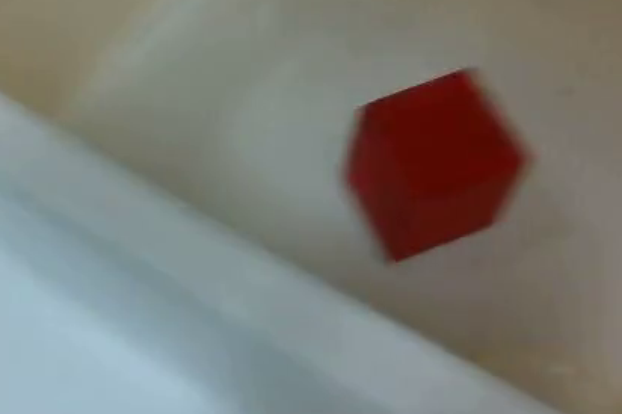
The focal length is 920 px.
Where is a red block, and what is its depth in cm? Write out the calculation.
Position in the image: (435, 163)
Endpoints: (358, 200), (503, 127)
Apparent size = sqrt((503 - 358)^2 + (200 - 127)^2) = 162 px
Physical size: about 7.0 cm
Depth = focal length * physical size / apparent size = 920 * 7.0 / 162 = 39.8 cm
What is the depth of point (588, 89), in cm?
43.6
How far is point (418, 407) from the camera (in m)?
0.245
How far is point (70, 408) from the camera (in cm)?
38.6
